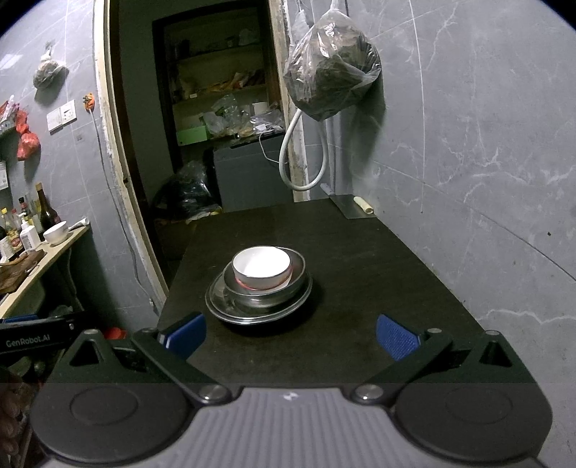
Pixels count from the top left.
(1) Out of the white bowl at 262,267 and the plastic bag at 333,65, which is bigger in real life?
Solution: the plastic bag
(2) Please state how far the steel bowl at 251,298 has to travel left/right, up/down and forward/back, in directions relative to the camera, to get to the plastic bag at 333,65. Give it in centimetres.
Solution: right: 13.8 cm, up: 43.7 cm, forward: 8.8 cm
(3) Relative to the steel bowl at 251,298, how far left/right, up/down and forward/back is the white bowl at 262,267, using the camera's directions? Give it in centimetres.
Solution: right: 1.4 cm, up: 4.1 cm, forward: 2.5 cm
